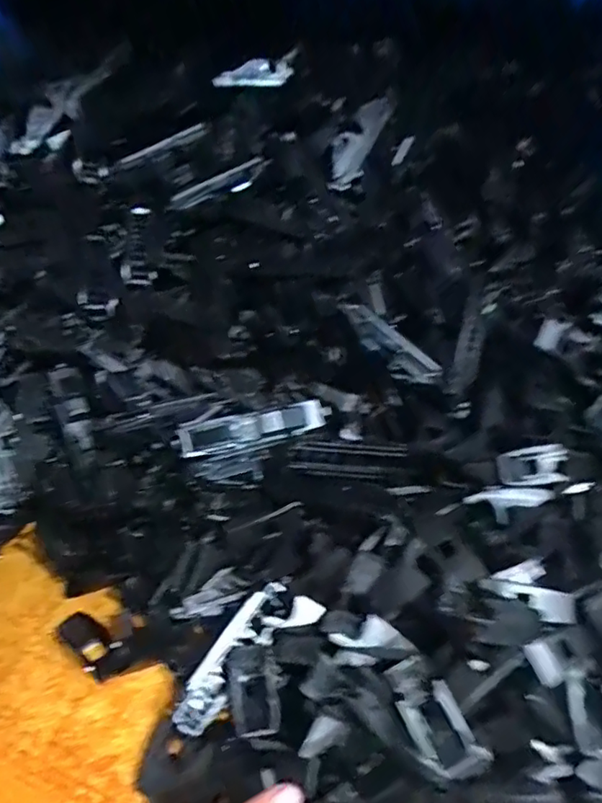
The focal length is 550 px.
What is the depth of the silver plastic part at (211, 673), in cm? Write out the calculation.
Endpoints: (281, 582), (181, 734)
Physical size: about 8.6 cm
Size in the image = sqrt((281 - 181)^2 + (734 - 582)^2) = 182 px
Distance from the camera = focal length * physical size / size in the image = 550 * 8.6 / 182 = 26.0 cm
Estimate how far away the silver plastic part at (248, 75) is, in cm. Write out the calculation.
Endpoints: (216, 76), (291, 76)
Physical size: about 5.8 cm
Size in the image = 291 - 216 = 75 px
Distance from the camera = focal length * physical size / size in the image = 550 * 5.8 / 75 = 42.5 cm
